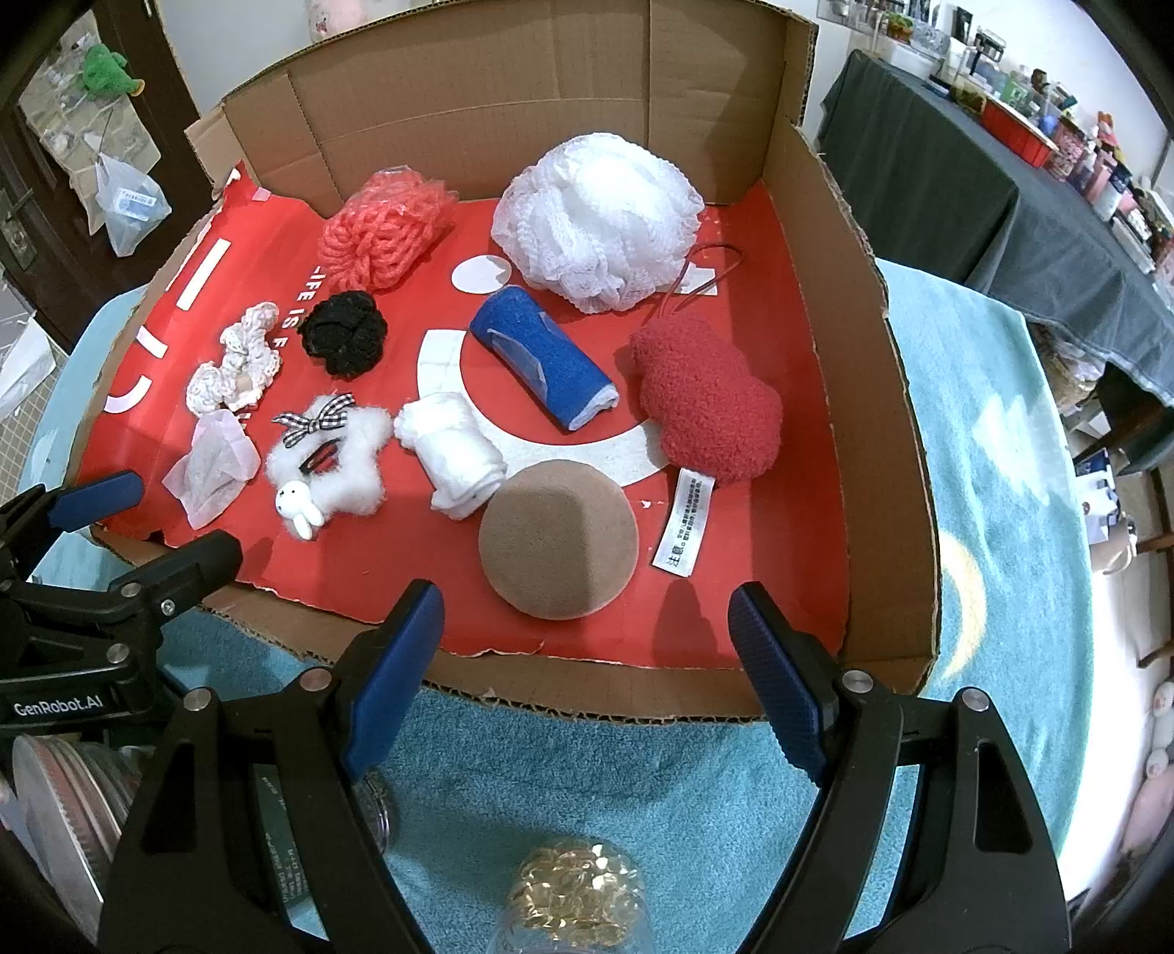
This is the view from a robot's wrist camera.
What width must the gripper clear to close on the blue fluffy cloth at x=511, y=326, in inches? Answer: I'd put it at 1.0 inches.
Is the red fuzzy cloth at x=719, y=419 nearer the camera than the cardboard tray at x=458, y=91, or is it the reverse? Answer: The red fuzzy cloth is closer.
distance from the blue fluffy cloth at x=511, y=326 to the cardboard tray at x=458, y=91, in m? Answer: Close to 0.155 metres.
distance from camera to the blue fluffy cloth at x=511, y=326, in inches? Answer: Roughly 7.1 inches.
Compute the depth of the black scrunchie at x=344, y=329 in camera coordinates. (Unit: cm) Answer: 17.2 centimetres from the camera.
